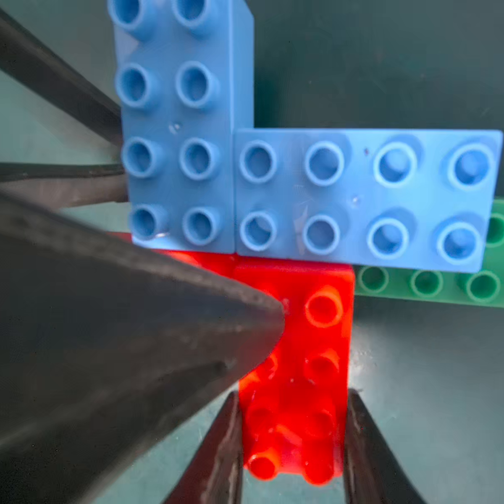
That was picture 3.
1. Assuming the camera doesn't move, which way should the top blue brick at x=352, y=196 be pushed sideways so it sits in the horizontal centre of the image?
left
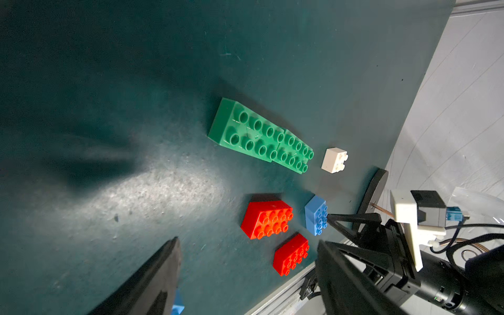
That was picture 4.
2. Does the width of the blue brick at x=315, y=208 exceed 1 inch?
yes
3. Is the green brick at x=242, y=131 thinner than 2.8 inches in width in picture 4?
yes
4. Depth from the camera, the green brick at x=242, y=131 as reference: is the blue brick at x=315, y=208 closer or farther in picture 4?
farther
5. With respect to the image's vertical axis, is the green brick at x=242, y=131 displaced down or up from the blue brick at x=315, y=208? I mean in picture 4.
up
